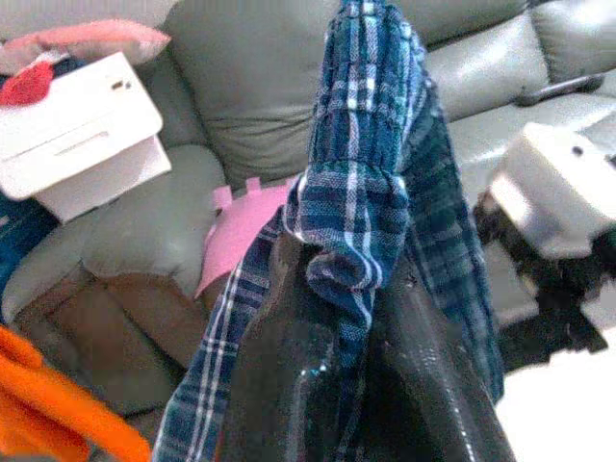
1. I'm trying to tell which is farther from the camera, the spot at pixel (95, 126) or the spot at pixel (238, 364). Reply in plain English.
Measured from the camera, the farther of the spot at pixel (95, 126) and the spot at pixel (238, 364) is the spot at pixel (95, 126).
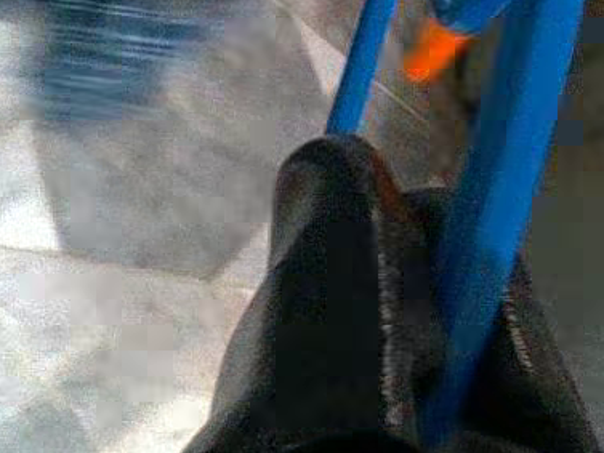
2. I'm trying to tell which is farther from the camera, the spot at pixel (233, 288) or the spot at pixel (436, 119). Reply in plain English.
Measured from the camera, the farther of the spot at pixel (233, 288) and the spot at pixel (436, 119) is the spot at pixel (436, 119).
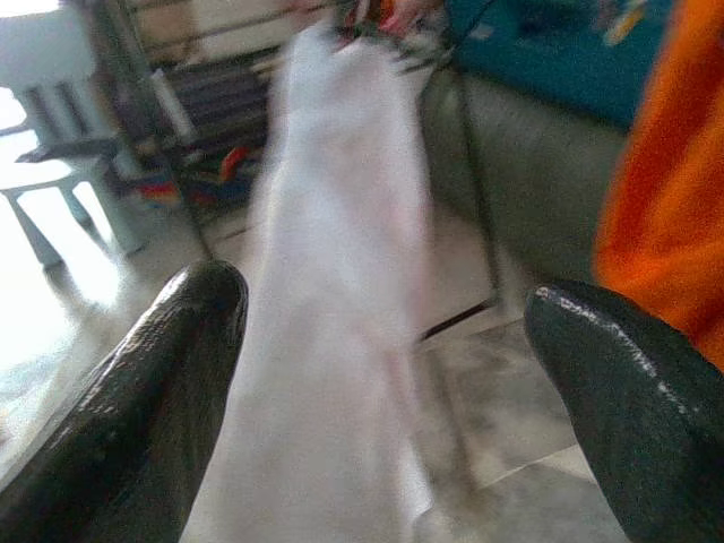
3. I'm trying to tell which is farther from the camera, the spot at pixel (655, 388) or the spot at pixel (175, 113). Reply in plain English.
Measured from the camera, the farther of the spot at pixel (655, 388) and the spot at pixel (175, 113) is the spot at pixel (175, 113).
